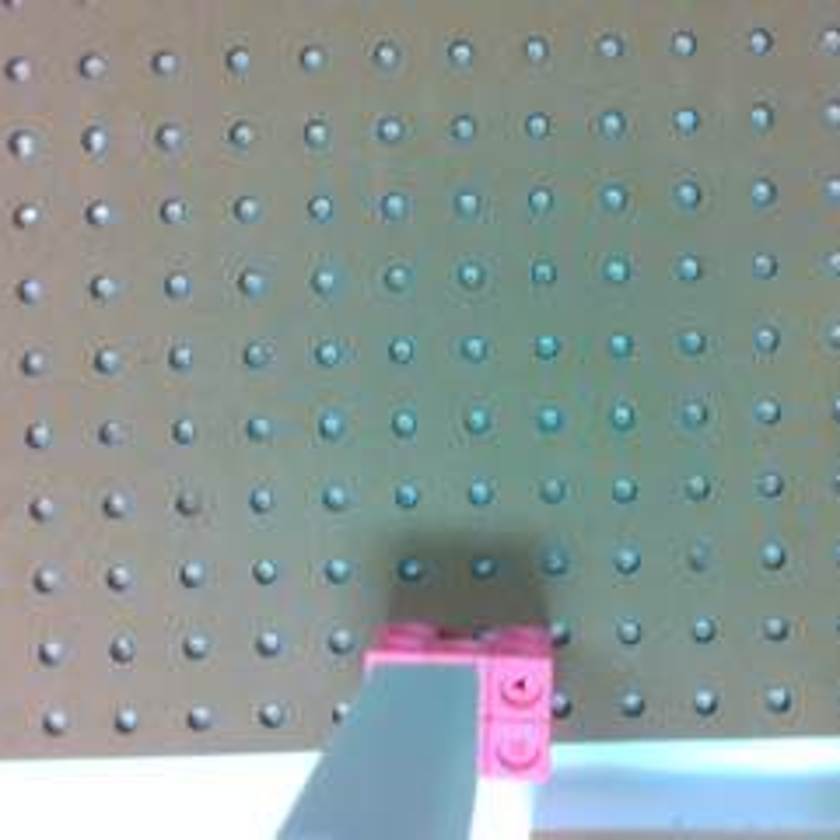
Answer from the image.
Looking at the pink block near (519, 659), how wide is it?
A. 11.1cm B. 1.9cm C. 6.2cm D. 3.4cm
B
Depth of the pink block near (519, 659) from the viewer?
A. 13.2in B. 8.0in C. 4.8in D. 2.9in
A
